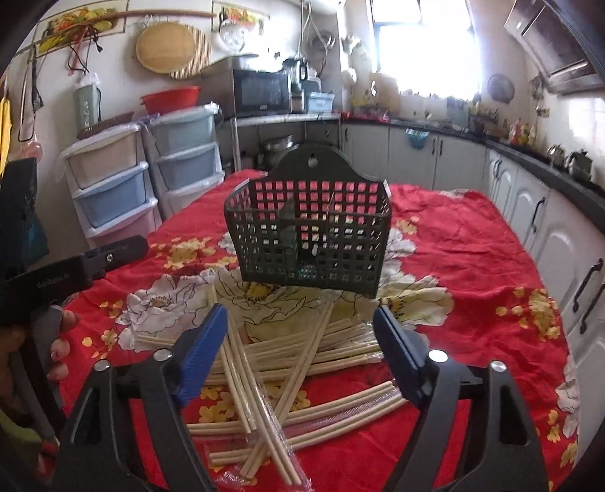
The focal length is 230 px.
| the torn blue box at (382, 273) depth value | No torn blue box in this image. |
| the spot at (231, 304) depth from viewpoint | 26.3 cm. |
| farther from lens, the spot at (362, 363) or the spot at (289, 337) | The spot at (289, 337). |
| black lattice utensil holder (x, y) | (314, 234) |
